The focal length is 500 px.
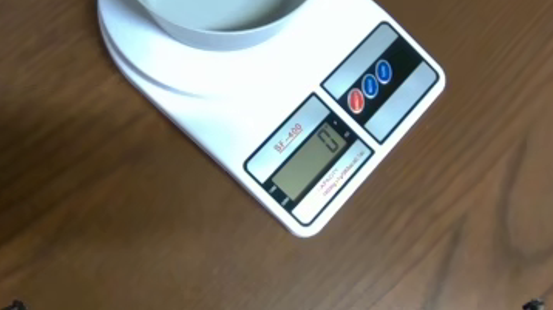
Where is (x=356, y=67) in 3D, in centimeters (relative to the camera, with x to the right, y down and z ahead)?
(5.2, -5.8, 33.1)

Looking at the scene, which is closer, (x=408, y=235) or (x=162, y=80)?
(x=162, y=80)

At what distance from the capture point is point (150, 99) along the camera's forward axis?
333 mm

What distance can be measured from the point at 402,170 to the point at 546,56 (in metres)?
0.149

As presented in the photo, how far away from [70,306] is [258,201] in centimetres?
12.8

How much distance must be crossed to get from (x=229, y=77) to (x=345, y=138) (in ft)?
0.270

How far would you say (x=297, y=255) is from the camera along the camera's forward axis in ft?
1.036

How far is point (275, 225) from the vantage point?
319 millimetres

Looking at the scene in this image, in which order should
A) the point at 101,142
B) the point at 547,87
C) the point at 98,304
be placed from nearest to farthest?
the point at 98,304 → the point at 101,142 → the point at 547,87

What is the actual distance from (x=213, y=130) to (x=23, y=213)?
127mm

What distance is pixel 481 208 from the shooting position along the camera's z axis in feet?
1.104

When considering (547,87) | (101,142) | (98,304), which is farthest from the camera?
(547,87)

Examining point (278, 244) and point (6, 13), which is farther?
point (6, 13)

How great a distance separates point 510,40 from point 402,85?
10.7 centimetres

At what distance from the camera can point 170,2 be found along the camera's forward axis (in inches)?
12.07

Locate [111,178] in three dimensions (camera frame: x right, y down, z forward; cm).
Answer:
(-10.3, 1.5, 31.7)

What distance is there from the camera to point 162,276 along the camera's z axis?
0.998 ft

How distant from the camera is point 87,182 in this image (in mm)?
315

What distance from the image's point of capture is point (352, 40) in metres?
0.334

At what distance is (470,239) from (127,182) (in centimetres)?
22.6

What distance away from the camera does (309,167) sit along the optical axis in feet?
1.025

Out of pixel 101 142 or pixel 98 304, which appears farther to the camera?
pixel 101 142

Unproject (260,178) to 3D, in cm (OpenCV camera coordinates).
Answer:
(-1.0, 1.4, 30.5)
